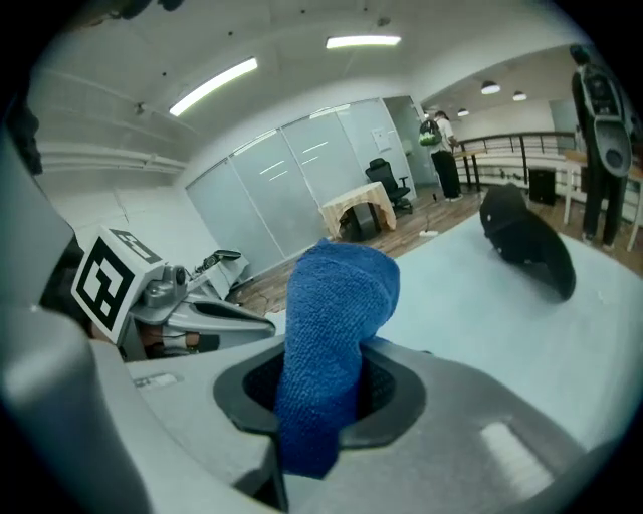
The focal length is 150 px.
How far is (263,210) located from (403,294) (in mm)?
2813

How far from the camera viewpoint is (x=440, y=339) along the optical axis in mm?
173

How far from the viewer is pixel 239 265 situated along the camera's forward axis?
8.549 ft

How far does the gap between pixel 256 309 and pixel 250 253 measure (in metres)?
1.306

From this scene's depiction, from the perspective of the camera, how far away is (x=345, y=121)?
222.1cm

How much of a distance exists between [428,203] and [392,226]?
1140 millimetres

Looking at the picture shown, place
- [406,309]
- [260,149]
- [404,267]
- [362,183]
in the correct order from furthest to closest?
[362,183]
[260,149]
[404,267]
[406,309]

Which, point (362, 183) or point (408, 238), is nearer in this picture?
point (408, 238)

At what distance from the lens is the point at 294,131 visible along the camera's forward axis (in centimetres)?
216.6

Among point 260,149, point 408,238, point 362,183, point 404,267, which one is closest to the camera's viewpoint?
point 404,267

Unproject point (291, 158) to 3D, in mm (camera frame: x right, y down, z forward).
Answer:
(-546, -1755, 2343)

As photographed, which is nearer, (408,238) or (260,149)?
(408,238)

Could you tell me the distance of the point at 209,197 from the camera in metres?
2.327

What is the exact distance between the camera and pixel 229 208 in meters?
2.477

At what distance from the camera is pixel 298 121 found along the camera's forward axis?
2.112 metres

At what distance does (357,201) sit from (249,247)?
2.183 m

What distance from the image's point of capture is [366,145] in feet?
8.006

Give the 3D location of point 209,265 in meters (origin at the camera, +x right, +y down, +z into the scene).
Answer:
(-1.724, 0.107, 1.992)

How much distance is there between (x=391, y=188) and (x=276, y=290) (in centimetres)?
266.1

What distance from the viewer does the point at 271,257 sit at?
9.751 feet

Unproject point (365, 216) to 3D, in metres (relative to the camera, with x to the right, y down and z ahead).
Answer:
(0.843, -0.847, 2.927)

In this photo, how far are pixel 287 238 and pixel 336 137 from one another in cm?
210.8

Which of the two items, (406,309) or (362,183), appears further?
(362,183)
